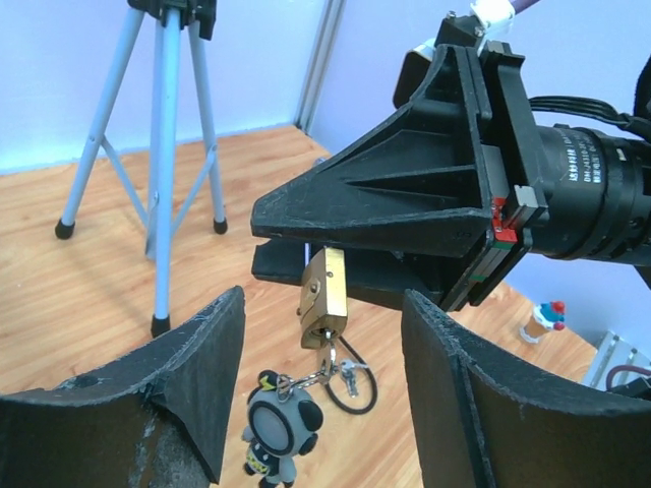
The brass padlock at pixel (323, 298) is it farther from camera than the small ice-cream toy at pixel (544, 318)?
No.
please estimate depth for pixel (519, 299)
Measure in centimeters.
70.1
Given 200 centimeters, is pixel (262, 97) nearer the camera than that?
Yes.
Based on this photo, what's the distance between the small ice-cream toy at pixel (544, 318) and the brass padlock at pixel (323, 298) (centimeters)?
55.2
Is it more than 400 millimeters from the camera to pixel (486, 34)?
No.
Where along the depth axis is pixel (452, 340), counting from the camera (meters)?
0.099
